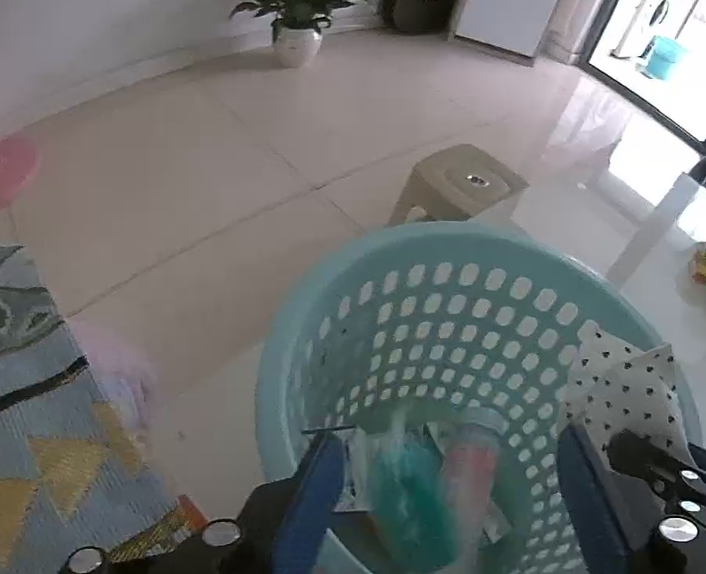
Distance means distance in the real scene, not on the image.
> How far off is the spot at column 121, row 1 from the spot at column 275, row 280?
approximately 115.2 centimeters
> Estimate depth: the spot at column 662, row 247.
approximately 75.6 centimeters
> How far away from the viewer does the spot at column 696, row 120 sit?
approximately 222.2 centimeters
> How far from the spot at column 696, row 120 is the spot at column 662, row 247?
approximately 224.2 centimeters
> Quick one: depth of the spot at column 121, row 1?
approximately 129.2 centimeters
